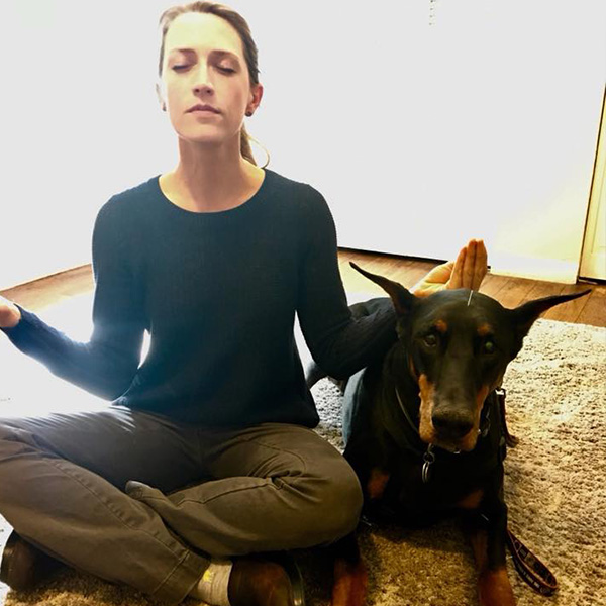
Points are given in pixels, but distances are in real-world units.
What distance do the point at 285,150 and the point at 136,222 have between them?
2.81 metres

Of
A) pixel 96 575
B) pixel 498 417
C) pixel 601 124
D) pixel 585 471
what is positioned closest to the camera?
pixel 96 575

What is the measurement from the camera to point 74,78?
130 inches

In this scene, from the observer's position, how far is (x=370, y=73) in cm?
364

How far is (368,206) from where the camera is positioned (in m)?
3.93

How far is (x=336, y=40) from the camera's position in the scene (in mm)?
3648

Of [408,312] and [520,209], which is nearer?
[408,312]

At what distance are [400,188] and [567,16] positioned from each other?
122 centimetres

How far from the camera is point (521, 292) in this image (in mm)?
3281

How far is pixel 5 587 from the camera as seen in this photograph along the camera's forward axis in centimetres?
124

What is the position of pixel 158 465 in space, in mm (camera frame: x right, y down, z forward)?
(-298, 333, 1317)

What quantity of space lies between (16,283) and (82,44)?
50.3 inches

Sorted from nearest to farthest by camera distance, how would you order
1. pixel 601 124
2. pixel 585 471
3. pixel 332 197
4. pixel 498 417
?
pixel 498 417, pixel 585 471, pixel 601 124, pixel 332 197

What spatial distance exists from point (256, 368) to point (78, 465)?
0.40 meters

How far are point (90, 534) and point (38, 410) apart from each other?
2.93ft

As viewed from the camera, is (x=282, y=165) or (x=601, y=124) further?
(x=282, y=165)

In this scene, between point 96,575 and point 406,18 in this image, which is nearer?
point 96,575

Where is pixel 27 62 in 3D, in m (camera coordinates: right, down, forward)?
(-1.29, -1.13, 3.01)

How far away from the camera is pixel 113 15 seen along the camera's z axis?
3502 millimetres

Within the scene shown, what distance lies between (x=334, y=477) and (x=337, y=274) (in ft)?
1.49

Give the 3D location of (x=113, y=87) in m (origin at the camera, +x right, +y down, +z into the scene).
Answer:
(-1.07, -1.21, 3.61)

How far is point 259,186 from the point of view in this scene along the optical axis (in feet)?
4.52

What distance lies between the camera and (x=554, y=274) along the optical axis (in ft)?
11.4
